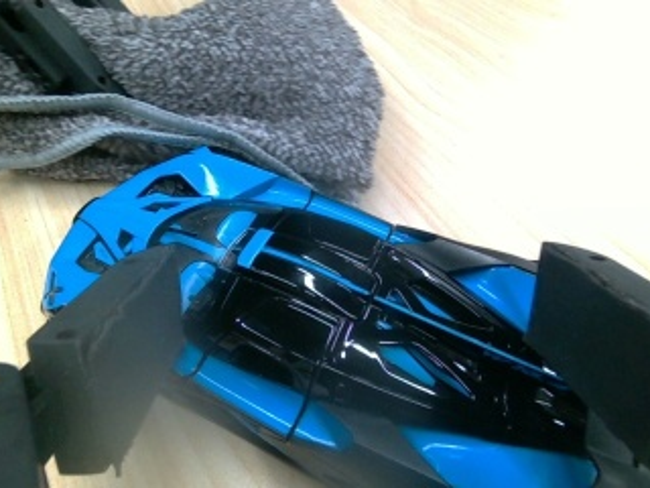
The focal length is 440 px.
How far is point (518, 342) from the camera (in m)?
0.09
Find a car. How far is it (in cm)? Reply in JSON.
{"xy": [352, 348], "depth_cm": 8.1}
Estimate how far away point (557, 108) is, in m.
0.20
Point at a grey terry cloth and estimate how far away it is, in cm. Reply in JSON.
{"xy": [244, 74], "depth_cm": 13.8}
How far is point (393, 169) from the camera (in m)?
0.17
